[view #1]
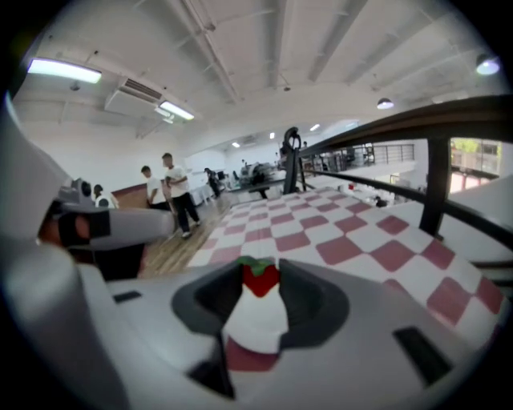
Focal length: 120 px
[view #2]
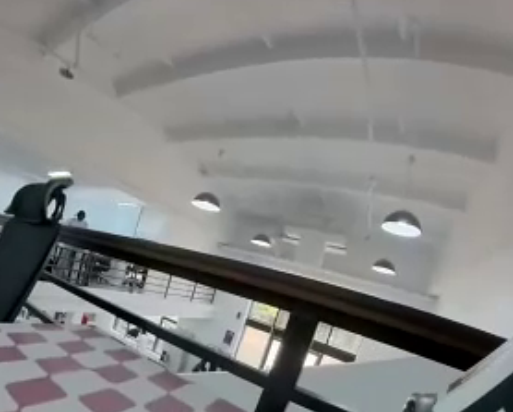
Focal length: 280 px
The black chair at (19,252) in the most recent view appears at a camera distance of 0.64 m.
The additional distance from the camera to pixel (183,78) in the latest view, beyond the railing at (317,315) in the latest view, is 3.54 m.
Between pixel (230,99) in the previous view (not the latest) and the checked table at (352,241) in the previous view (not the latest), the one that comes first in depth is the checked table at (352,241) in the previous view (not the latest).
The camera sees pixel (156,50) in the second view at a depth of 3.83 m.
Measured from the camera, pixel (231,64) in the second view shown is 3.80 m away.
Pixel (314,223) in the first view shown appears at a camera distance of 0.34 m.
